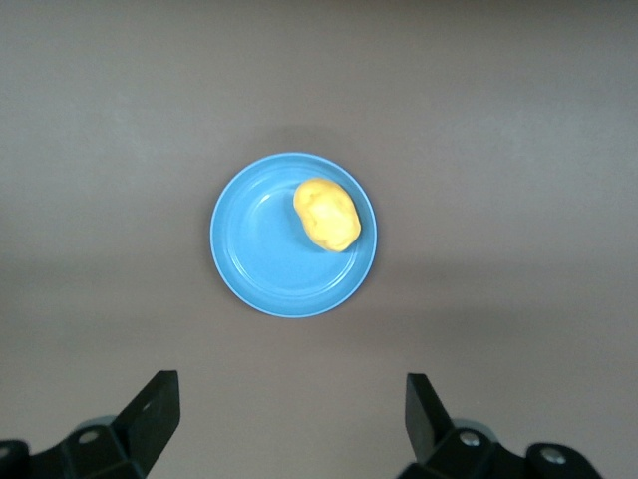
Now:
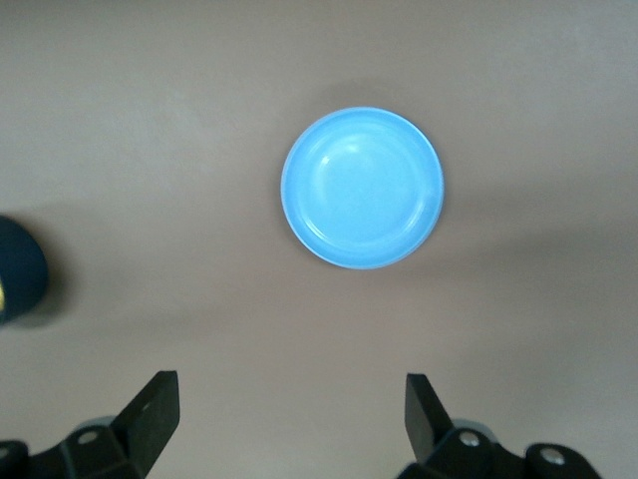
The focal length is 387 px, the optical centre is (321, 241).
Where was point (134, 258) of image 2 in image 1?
[26, 262]
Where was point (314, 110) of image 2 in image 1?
[262, 146]
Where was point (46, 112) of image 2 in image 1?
out of view
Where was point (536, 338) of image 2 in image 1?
hidden
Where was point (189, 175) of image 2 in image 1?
[114, 183]
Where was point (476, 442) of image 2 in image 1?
on the gripper
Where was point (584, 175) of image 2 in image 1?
[505, 262]
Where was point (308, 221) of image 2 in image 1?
[234, 257]
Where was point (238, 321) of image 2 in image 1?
[135, 352]
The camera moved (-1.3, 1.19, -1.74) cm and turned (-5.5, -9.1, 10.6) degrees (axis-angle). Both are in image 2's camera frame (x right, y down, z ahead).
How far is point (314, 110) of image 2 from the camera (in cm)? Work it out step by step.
Match in image 1: (262, 146)
Lens distortion: small
Without the rotation = (262, 146) rotated by (5.5, 9.1, -10.6) degrees = (303, 115)
Shift in x = 303 - 314 = -11 px
Pixels from centre = 303 - 321 = -18 px
Depth = (focal length * move right - pixels from centre * move ahead) / shift = (387 * (-1.3) - (-18) * (-1.74)) / (-11) = (-503.1 - 31.32) / (-11) = -534.42 / (-11) = 48.6 cm
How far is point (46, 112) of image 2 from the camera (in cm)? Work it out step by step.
Match in image 1: out of view, so can't triangulate
Depth by eye ~ 50.5 cm
